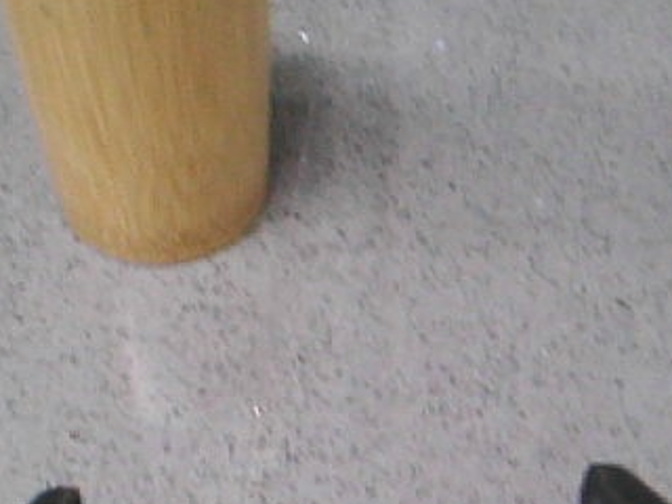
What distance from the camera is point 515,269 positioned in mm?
377

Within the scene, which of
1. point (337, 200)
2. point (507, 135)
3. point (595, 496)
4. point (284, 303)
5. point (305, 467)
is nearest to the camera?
point (595, 496)

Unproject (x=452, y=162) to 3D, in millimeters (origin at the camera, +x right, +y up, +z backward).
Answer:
(46, 35, -407)

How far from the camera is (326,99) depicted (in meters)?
0.424

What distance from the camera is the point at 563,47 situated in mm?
451

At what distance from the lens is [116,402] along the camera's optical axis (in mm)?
335

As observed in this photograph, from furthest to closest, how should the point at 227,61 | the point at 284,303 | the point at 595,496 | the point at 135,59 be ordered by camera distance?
the point at 284,303 > the point at 227,61 > the point at 135,59 > the point at 595,496

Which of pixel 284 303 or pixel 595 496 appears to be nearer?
pixel 595 496

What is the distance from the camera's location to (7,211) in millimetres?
379

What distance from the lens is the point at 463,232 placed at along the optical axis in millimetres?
387

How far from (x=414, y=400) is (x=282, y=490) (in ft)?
0.178

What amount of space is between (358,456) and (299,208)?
0.103 m

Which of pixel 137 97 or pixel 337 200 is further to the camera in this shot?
pixel 337 200

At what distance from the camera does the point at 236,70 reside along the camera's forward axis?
0.313 m

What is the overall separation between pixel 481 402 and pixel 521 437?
0.057ft

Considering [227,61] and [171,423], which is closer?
[227,61]

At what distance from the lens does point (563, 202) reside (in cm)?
39.8

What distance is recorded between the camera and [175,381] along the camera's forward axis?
0.341m

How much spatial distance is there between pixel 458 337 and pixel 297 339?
0.056m

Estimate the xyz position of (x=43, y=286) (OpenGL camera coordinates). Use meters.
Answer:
(-0.102, -0.012, -0.360)

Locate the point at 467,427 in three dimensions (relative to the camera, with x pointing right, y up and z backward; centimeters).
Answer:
(4.3, -5.7, -33.8)

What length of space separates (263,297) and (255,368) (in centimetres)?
2.9

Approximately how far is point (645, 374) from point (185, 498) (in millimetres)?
160
